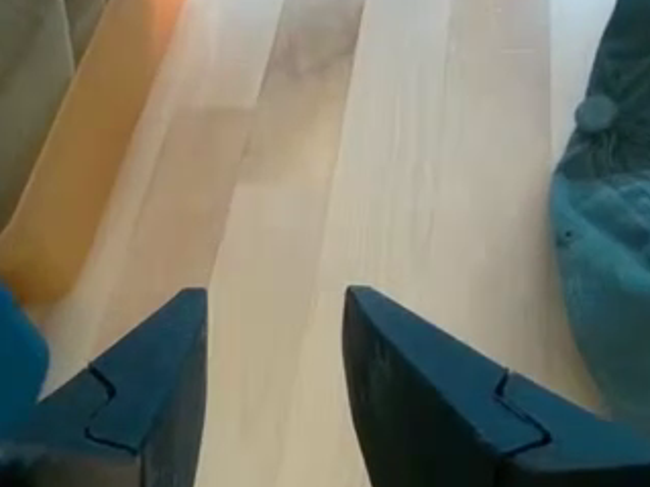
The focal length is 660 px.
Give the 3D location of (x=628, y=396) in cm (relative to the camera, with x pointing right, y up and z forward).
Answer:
(9.7, -4.9, 23.5)

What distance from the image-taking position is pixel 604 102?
0.956 ft

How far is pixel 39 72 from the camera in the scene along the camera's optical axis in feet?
0.94

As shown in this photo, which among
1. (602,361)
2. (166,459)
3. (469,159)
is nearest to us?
(166,459)

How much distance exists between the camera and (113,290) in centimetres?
30.3

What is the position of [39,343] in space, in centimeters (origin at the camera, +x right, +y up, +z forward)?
(-12.8, -4.5, 28.2)

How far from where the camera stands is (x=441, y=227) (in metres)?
0.29

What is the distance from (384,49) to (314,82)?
3.9cm

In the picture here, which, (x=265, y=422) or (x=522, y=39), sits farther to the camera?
(x=522, y=39)

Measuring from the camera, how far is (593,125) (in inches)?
11.40

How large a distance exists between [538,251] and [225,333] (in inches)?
5.22

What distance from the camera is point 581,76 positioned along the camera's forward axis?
1.046 ft

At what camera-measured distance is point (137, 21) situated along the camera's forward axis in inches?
13.14

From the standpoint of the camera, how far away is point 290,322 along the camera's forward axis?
28.3cm

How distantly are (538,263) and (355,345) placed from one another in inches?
7.51

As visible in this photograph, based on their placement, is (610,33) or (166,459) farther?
(610,33)

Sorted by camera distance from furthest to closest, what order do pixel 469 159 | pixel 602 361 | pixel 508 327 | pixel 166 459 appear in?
1. pixel 469 159
2. pixel 508 327
3. pixel 602 361
4. pixel 166 459

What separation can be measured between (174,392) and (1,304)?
21.0 cm

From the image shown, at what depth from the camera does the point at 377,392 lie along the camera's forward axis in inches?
3.78

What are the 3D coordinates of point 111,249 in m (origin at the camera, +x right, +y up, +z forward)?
(-0.106, -0.003, 0.315)

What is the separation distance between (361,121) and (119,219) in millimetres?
130

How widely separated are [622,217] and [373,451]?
18.2 centimetres
